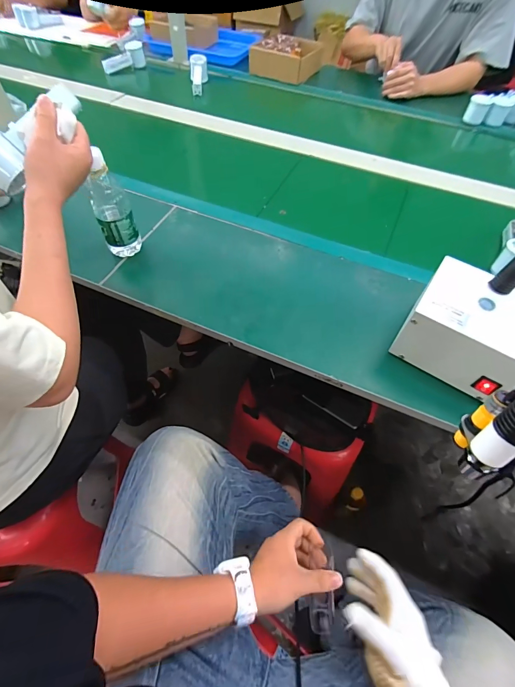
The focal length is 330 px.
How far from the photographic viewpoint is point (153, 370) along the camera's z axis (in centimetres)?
124.1

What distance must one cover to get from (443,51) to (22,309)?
1.600 m

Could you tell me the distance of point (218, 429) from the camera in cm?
127.5

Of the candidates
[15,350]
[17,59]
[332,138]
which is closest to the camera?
[15,350]

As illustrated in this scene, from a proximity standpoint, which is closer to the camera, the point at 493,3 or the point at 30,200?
the point at 30,200

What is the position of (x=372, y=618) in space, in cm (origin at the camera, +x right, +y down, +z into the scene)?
(13.8, 33.1, 40.0)

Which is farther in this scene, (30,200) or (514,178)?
(514,178)

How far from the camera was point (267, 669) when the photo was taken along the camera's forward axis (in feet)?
1.410

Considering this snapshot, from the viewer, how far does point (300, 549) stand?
0.487m

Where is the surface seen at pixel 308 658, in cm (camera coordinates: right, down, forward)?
(7.0, 43.3, 45.7)

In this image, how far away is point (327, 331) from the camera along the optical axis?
1.810ft

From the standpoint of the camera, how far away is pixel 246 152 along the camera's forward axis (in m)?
1.422

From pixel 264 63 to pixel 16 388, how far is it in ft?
4.186

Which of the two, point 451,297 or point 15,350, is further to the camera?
point 451,297

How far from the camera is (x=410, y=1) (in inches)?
45.48

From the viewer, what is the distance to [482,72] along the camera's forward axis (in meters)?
1.084

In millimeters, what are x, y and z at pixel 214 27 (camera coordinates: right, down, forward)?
(-173, -1275, 1342)

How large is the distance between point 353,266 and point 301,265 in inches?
3.82

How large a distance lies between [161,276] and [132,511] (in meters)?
0.395

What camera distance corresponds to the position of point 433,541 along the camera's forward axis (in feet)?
3.148

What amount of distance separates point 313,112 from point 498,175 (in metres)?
0.789

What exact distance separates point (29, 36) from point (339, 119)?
55.39 inches

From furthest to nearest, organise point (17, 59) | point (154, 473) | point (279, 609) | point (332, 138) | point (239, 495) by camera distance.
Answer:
point (17, 59)
point (332, 138)
point (239, 495)
point (154, 473)
point (279, 609)
